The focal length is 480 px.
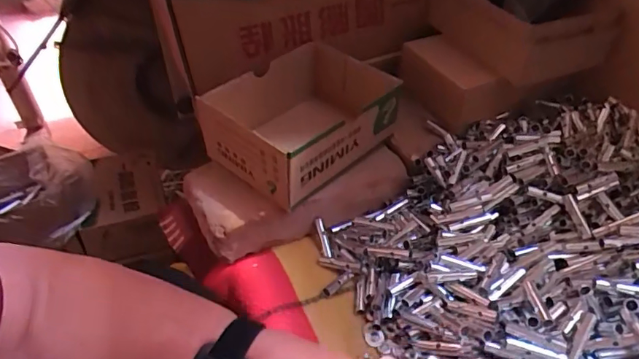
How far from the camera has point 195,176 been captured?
521 millimetres

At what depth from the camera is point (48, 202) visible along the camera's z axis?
2.182 ft

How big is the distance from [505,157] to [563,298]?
15.6 centimetres

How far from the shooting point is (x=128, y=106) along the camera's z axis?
1060 millimetres

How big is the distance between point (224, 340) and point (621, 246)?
0.352 m

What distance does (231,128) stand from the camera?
18.44 inches

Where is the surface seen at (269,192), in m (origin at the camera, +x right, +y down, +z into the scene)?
(-0.050, 0.014, 0.479)

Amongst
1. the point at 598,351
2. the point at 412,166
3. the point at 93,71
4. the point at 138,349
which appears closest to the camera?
the point at 138,349

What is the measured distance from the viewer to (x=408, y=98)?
56.3cm

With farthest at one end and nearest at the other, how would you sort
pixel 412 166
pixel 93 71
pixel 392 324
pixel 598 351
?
1. pixel 93 71
2. pixel 412 166
3. pixel 392 324
4. pixel 598 351

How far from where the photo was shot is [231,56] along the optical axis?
57.3 centimetres

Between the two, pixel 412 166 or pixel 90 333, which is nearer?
pixel 90 333

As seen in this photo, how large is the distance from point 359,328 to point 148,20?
0.717 metres

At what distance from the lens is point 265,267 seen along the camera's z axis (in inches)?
18.87

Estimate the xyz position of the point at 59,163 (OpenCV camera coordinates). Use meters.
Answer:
(-0.400, -0.025, 0.734)

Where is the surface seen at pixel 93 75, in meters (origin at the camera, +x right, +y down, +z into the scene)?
(-0.494, -0.227, 1.043)

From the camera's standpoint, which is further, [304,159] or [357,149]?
[357,149]

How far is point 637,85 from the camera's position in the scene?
0.541 meters

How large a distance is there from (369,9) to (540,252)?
345 mm

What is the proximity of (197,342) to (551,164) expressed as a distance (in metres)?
0.376

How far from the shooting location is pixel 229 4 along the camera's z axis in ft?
1.737

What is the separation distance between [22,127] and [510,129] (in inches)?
56.01

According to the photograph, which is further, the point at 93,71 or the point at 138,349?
the point at 93,71
